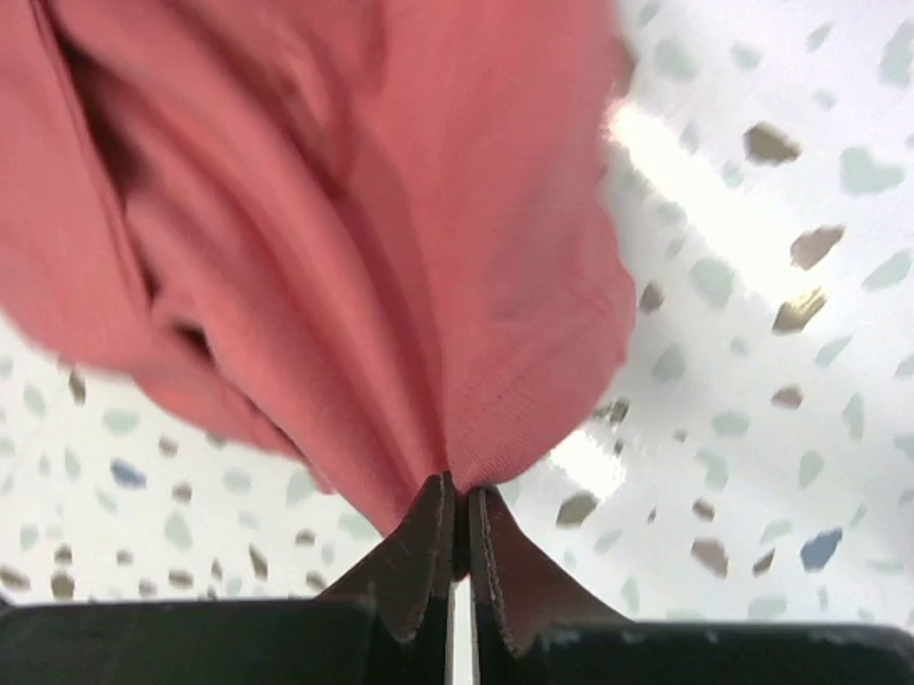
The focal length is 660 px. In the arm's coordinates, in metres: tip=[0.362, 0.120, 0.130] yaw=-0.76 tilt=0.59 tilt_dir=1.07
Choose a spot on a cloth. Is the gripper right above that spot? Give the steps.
Cloth: at (318, 218)
Spot straight below the gripper: (519, 362)
Error right in the picture ≈ -0.066 m
Error up in the picture ≈ 0.057 m
Picture right, in the arm's axes = (cos(yaw), sin(yaw)) = (cos(-0.76), sin(-0.76)) = (0.725, -0.689)
Picture up, in the arm's axes = (-sin(yaw), cos(yaw)) = (0.689, 0.725)
Move = error right · picture right + error up · picture up = -0.066 · (0.725, -0.689) + 0.057 · (0.689, 0.725) = (-0.009, 0.087) m
Target = tip + move = (0.362, 0.120) + (-0.009, 0.087) = (0.353, 0.207) m
Distance to move = √((-0.009)² + 0.087²) = 0.087 m
Lined up (within 0.02 m)? 0.087 ≥ 0.02, so no
